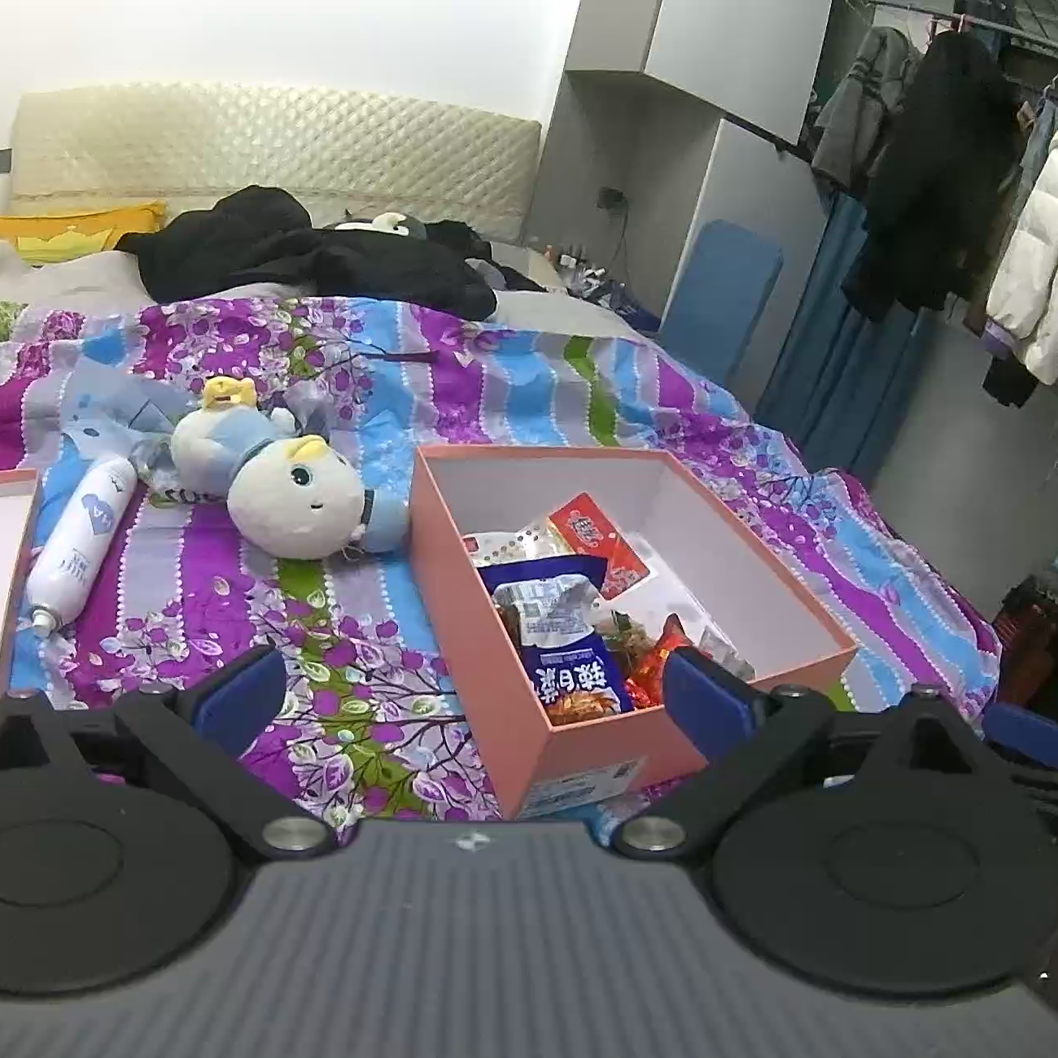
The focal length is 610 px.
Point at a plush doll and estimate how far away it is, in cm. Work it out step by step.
Pixel: (298, 501)
Edges: (245, 536), (322, 438)
Size in the image = √((322 - 245)² + (536 - 438)²) = 125 px
True size ≈ 11.8 cm
Depth = focal length · true size / size in the image = 610 · 11.8 / 125 = 57.6 cm
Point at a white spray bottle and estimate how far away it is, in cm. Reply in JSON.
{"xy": [59, 585], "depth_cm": 42.8}
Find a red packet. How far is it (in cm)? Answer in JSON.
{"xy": [588, 531], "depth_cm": 55.3}
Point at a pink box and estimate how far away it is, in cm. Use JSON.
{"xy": [669, 516], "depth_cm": 69.6}
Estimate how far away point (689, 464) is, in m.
0.929
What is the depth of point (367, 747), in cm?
42.1
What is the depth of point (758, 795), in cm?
6.8
